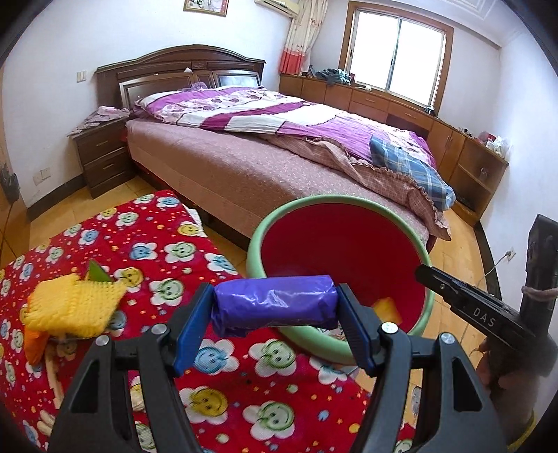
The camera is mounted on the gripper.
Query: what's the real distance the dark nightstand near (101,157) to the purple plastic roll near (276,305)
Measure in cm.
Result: 169.3 centimetres.
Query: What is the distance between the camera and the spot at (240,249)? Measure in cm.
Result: 97.8 centimetres.
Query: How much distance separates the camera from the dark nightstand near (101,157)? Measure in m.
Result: 1.090 metres.
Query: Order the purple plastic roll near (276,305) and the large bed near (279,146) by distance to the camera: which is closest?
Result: The purple plastic roll.
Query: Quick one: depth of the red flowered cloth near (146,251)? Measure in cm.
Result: 23.2 centimetres.
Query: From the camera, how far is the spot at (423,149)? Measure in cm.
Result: 117.0 centimetres.
